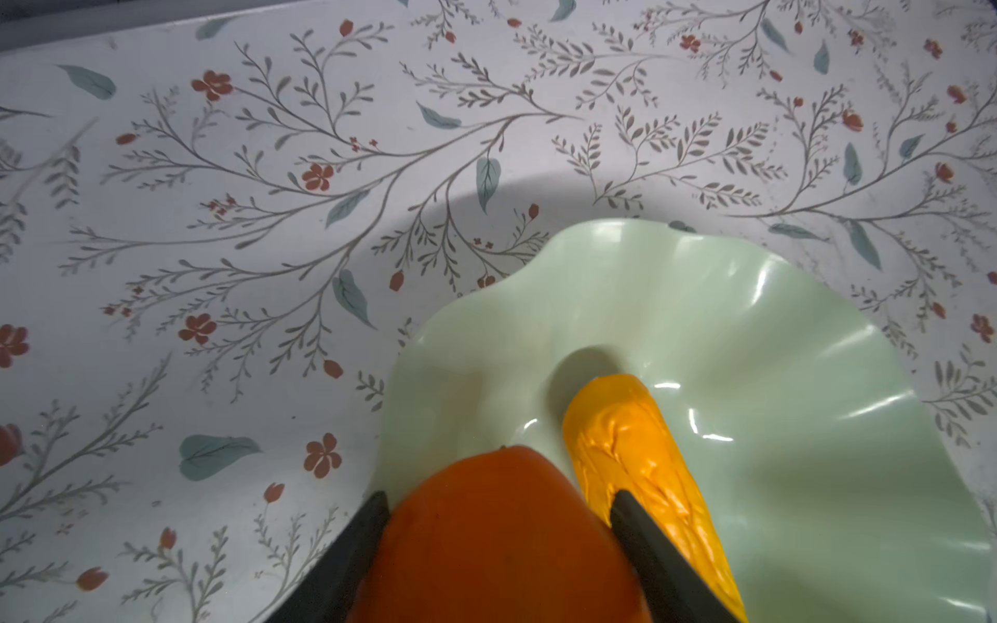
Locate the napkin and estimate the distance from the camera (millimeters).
Napkin not found.
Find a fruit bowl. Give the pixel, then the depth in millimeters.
(756, 334), 148 mm
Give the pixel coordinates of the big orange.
(501, 539)
